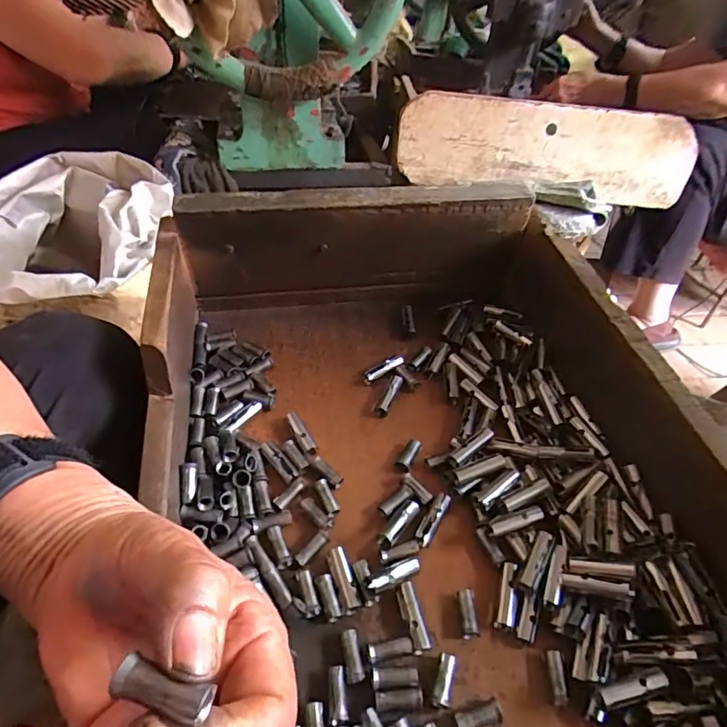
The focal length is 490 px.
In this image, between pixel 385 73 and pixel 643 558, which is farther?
pixel 385 73

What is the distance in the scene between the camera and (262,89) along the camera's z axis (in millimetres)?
788

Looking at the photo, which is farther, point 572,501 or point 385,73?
point 385,73

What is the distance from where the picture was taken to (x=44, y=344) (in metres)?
0.33

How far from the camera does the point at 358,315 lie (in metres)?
0.49

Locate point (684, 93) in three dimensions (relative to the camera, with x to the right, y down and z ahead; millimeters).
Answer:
(675, -567, 1042)

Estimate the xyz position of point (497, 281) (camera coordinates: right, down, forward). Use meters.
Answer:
(0.131, -0.081, 0.486)

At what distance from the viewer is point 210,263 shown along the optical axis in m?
0.43

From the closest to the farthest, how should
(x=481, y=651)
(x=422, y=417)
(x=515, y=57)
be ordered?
(x=481, y=651) < (x=422, y=417) < (x=515, y=57)

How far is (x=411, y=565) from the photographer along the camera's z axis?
0.30 metres

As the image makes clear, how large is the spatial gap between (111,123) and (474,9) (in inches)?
54.26

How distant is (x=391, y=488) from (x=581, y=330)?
0.27 m

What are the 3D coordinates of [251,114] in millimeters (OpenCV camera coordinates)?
(-187, -417, 827)

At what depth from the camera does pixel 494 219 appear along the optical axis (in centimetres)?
45.4

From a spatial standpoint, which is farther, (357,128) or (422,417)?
(357,128)

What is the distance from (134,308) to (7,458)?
0.36 meters

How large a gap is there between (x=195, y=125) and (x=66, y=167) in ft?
1.20

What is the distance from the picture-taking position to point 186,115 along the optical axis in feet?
3.46

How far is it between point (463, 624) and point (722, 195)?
1196 millimetres

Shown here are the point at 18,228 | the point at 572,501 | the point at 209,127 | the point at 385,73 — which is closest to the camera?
the point at 572,501

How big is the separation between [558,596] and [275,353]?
0.933ft

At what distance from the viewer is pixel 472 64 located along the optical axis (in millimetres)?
1701

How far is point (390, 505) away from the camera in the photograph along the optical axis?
1.101 feet
